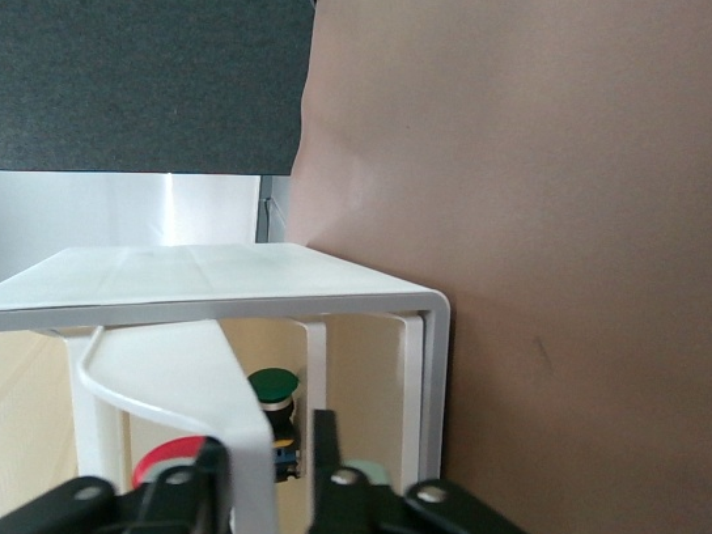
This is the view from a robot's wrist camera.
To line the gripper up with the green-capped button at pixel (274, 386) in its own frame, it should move 0.011 m to the left and 0.043 m down.
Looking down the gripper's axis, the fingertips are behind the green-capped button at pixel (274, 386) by 0.196 m.
